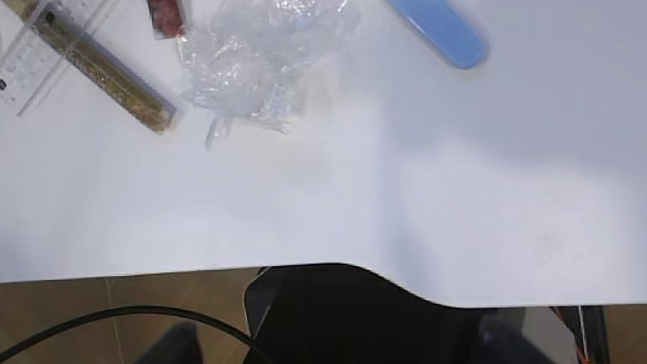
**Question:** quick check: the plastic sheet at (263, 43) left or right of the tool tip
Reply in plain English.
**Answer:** The side of the gripper that the plastic sheet at (263, 43) is on is the left.

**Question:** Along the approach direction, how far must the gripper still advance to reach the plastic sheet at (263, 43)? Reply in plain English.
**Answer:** Counting only the direction the gripper points, the plastic sheet at (263, 43) is ahead of the jaw tips by 20.2 cm.

